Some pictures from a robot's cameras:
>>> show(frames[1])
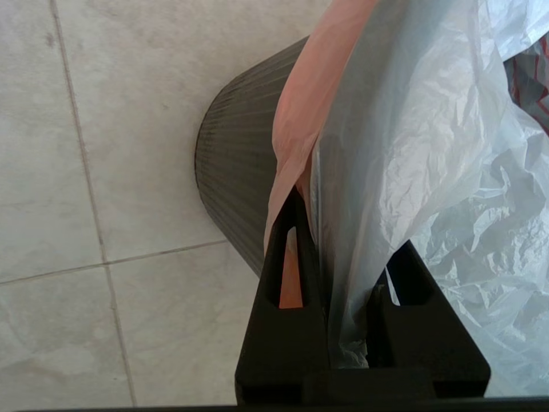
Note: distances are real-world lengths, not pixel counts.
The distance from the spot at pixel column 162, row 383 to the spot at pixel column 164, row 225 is 172mm.
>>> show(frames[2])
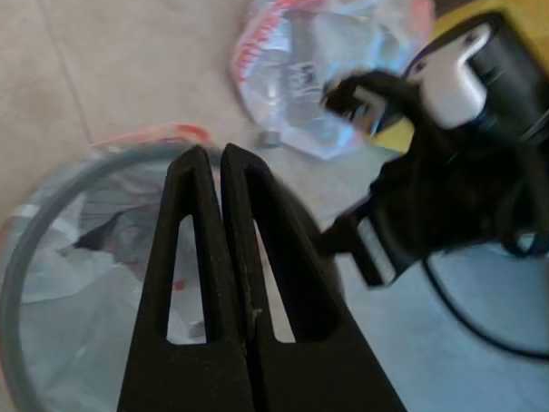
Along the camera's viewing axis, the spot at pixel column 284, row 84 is 892mm out.
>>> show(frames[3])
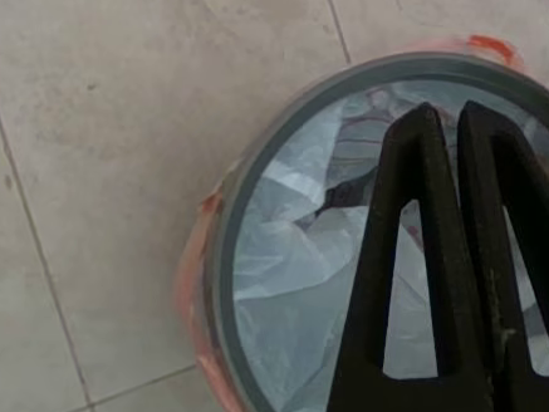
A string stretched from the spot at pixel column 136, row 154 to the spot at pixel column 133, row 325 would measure 145mm.
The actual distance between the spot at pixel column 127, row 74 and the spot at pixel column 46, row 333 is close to 224mm.
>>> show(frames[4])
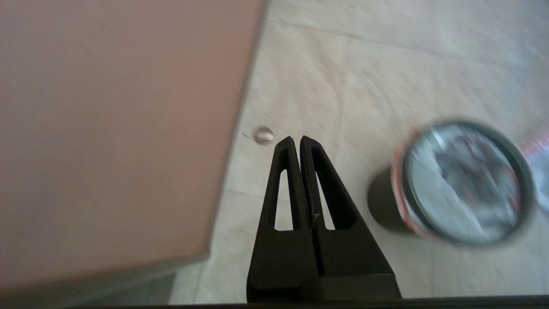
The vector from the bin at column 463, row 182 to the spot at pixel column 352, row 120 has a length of 349mm.
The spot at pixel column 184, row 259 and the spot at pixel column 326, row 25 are 870mm apart.
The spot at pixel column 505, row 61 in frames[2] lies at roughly 289mm from the camera.
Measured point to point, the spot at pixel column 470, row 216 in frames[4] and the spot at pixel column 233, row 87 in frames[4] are 631mm apart.
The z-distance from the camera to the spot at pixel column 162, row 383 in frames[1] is 398mm.
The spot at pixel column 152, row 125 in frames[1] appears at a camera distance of 350mm.
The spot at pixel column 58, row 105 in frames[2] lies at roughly 750mm from the camera.
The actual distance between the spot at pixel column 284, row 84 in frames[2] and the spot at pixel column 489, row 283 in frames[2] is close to 568mm.
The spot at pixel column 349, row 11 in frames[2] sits 795mm from the camera.
